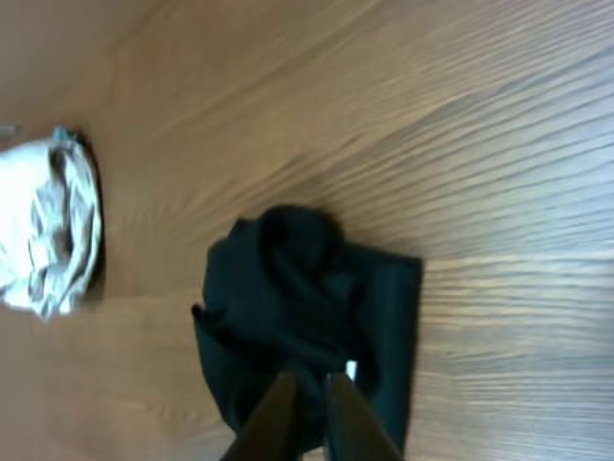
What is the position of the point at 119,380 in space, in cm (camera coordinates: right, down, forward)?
(-30.6, 24.6, 72.6)

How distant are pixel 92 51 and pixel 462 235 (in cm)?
61.3

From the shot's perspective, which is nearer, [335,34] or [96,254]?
[335,34]

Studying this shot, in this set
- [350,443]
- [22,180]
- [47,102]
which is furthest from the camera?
[47,102]

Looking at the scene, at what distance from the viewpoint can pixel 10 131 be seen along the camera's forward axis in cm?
91.3

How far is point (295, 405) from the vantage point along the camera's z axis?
8.1cm

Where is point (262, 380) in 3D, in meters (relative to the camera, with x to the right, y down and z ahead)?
(-0.040, 0.135, 0.400)

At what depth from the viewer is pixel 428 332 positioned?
1.199 ft

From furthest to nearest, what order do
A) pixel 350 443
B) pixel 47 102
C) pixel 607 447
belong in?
pixel 47 102 > pixel 607 447 > pixel 350 443

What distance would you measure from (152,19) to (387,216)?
43.4 centimetres

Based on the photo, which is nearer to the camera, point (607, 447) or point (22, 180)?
point (607, 447)

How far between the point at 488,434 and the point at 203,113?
0.442 m

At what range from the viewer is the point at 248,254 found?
0.375 m

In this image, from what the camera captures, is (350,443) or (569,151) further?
(569,151)

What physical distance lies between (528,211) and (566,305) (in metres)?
0.068

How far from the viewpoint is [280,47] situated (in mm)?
447

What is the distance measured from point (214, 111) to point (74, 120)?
38.2 centimetres

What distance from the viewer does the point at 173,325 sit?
0.610 m

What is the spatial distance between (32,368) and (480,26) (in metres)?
1.083

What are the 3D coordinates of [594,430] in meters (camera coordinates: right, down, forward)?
(0.192, 0.133, 0.292)

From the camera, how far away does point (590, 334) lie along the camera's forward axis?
0.289 meters

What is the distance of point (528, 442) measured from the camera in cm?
32.0

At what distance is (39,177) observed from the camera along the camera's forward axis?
68.3cm
